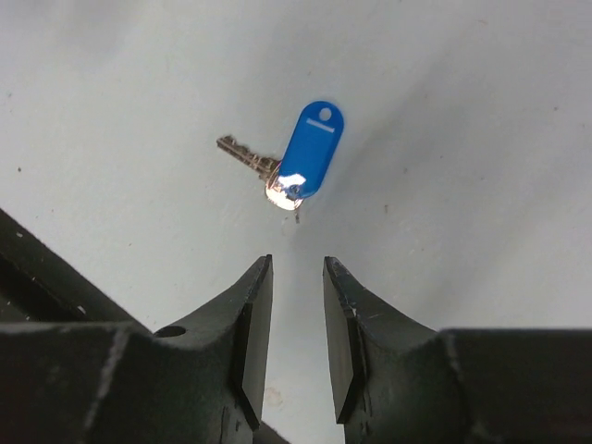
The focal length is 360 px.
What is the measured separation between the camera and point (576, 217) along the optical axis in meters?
0.17

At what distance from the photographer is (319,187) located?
0.591ft

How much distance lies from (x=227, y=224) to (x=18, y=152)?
0.421 feet

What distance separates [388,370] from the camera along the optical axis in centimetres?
4.9

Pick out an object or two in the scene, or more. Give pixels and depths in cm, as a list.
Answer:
- blue-tagged key [301, 162]: 17.9 cm

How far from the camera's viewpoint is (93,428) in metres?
0.03

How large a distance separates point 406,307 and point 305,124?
105 mm

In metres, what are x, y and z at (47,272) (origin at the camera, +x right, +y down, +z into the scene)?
(-0.157, 0.030, 0.222)

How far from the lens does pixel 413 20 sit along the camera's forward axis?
0.17m

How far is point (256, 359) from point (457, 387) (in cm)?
7.5

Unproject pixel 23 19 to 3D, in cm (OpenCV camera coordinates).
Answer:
(-14.8, -11.0, 19.2)

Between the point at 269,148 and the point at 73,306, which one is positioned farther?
the point at 73,306

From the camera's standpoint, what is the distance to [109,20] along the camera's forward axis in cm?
18.6

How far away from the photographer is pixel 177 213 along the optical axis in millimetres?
194

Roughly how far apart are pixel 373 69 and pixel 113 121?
0.454ft

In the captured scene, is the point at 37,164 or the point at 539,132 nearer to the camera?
the point at 539,132

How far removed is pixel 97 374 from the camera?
0.03 m

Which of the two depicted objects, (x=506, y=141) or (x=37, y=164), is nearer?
(x=506, y=141)
